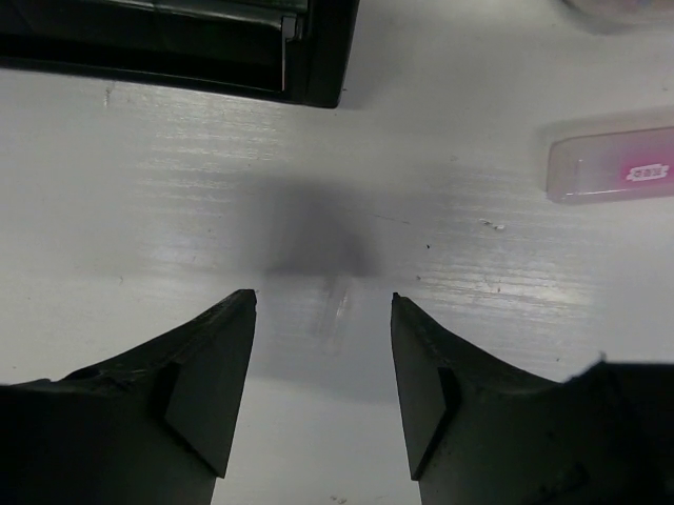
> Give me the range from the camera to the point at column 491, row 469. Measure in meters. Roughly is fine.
0.06
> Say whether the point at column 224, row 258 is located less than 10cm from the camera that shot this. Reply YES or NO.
NO
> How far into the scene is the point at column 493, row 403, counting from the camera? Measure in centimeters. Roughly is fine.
5
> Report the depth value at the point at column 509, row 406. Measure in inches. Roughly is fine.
2
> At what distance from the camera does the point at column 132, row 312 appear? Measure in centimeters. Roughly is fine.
17
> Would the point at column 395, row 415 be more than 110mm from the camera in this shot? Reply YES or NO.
YES
